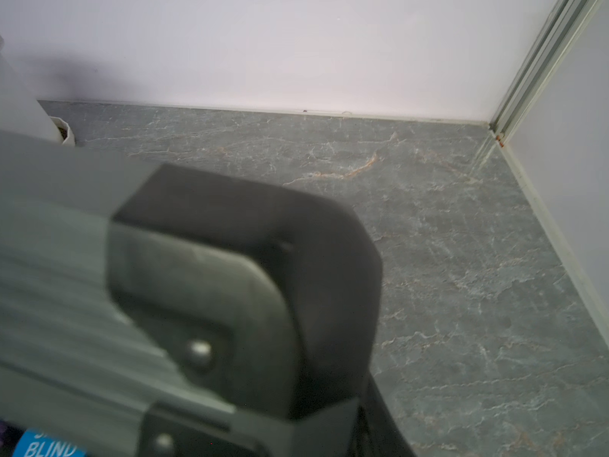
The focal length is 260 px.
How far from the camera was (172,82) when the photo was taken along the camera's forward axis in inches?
19.28

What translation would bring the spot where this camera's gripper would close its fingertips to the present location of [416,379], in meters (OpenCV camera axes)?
(0.098, 0.082, 0.138)

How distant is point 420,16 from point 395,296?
0.40m

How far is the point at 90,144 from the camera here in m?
0.44

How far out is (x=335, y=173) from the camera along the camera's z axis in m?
0.39

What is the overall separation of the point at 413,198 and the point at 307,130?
0.21 m

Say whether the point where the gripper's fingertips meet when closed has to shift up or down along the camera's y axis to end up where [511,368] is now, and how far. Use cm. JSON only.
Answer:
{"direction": "down", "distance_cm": 7.7}

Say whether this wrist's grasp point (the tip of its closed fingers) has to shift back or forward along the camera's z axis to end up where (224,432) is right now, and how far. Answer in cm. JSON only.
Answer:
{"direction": "back", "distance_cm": 4.4}

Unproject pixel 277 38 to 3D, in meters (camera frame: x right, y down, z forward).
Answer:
(-0.043, -0.296, 0.423)

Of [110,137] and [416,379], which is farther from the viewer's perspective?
[110,137]

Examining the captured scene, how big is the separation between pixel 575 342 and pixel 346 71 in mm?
466

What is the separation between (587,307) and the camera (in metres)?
0.27

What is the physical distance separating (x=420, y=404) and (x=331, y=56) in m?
0.47

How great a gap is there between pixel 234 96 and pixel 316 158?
21.5 centimetres

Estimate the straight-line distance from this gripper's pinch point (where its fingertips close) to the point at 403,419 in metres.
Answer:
0.18

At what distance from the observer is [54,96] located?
1.746 ft

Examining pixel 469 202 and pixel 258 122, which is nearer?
pixel 469 202

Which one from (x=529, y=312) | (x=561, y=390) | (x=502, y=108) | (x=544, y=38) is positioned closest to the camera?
(x=561, y=390)

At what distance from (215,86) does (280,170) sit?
0.754 ft

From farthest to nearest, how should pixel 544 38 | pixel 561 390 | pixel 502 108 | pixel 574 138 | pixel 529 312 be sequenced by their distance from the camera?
pixel 502 108 → pixel 544 38 → pixel 574 138 → pixel 529 312 → pixel 561 390

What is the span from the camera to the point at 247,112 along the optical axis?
48.3 centimetres

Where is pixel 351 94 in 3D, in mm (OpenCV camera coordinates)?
(90, -236, 472)

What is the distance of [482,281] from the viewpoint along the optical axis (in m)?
0.29

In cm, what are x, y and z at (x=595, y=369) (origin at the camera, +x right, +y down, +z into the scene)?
(28.1, 12.7, 23.2)

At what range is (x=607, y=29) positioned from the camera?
0.992 ft

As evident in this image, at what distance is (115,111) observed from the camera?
49.3 cm

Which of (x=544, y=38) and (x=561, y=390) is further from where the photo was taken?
(x=544, y=38)
